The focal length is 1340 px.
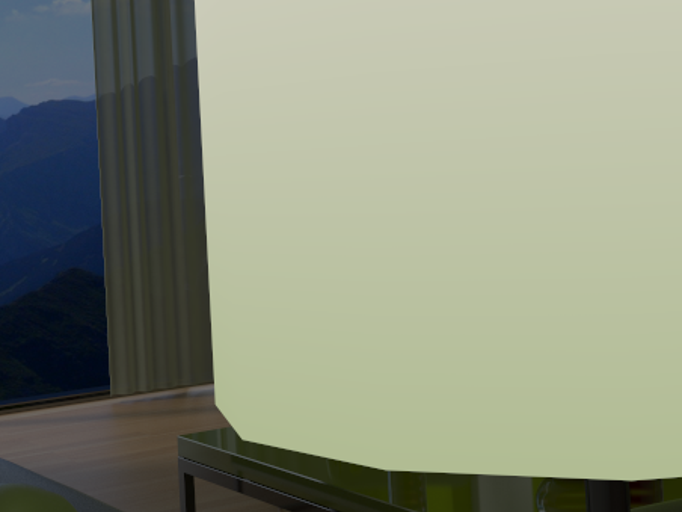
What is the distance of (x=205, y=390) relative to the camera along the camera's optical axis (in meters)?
5.75

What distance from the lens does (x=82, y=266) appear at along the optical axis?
11475 millimetres

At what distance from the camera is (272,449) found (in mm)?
2829

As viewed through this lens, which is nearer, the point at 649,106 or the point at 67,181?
the point at 649,106

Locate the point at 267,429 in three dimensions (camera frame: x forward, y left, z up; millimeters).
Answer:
(423, 23, -54)

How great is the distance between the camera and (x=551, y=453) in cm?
36

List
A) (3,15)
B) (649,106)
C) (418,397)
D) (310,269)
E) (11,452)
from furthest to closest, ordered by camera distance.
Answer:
1. (3,15)
2. (11,452)
3. (310,269)
4. (418,397)
5. (649,106)

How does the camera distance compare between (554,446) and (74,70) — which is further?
(74,70)

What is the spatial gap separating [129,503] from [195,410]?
1.43m

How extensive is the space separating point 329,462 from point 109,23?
3.24 meters

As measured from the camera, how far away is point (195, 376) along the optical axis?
573cm

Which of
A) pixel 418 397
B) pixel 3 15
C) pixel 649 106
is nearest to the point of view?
pixel 649 106

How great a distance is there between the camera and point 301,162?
400 mm

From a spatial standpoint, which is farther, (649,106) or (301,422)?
(301,422)

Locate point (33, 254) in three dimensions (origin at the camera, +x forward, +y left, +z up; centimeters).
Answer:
(1141, 262, 1)

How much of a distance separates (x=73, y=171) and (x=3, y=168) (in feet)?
1.91

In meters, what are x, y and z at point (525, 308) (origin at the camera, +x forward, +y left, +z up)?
(0.36, -0.05, -0.01)

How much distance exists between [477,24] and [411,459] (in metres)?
0.12

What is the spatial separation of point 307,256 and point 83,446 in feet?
14.6

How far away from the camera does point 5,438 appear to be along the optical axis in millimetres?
4910

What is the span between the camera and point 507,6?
0.36m

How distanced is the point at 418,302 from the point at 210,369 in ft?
17.9

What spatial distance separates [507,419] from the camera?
37cm
